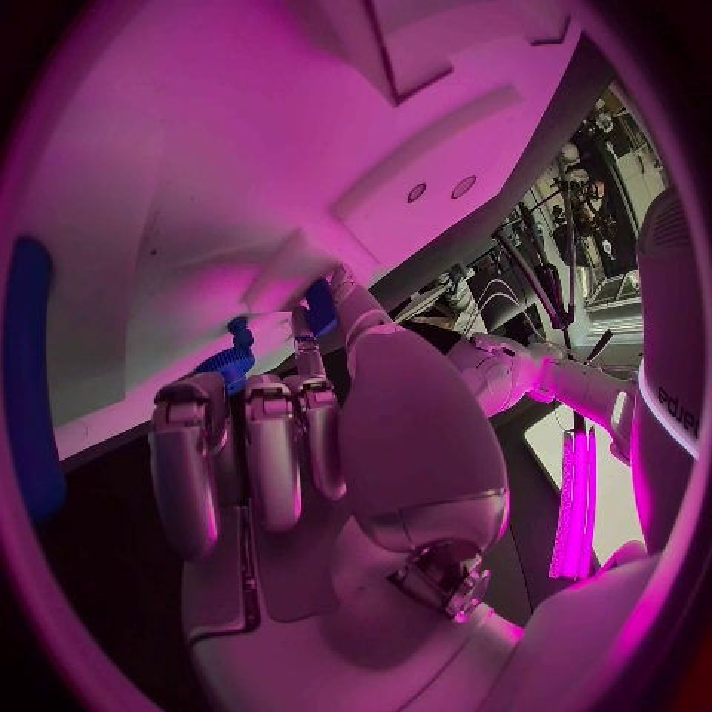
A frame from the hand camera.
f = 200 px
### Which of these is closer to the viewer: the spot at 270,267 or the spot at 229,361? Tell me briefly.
That's the spot at 270,267.

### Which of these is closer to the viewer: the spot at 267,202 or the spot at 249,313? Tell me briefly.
That's the spot at 267,202.

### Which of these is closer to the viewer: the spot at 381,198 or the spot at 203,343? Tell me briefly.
That's the spot at 381,198.

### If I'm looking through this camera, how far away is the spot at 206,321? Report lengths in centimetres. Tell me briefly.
It's roughly 9.9 centimetres from the lens.

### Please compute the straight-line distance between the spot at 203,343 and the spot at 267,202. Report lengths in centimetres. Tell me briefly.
Close to 9.5 centimetres.

